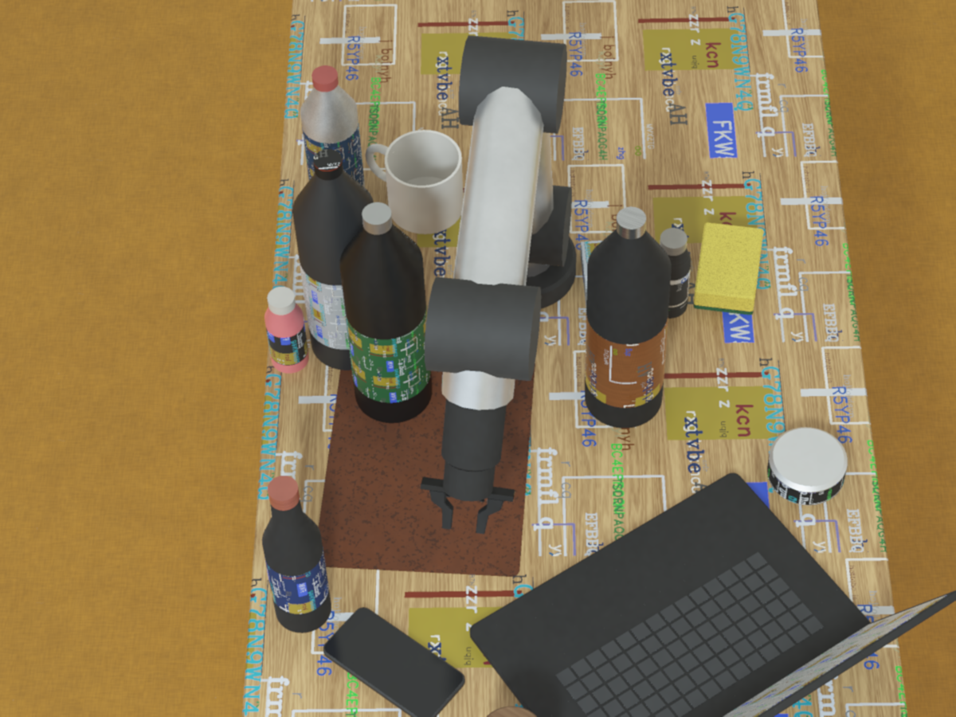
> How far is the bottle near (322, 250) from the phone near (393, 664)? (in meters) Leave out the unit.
0.45
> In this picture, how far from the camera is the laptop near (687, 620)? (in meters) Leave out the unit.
2.36
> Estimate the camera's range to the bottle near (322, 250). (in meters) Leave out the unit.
2.41
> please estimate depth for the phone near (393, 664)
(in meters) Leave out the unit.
2.34
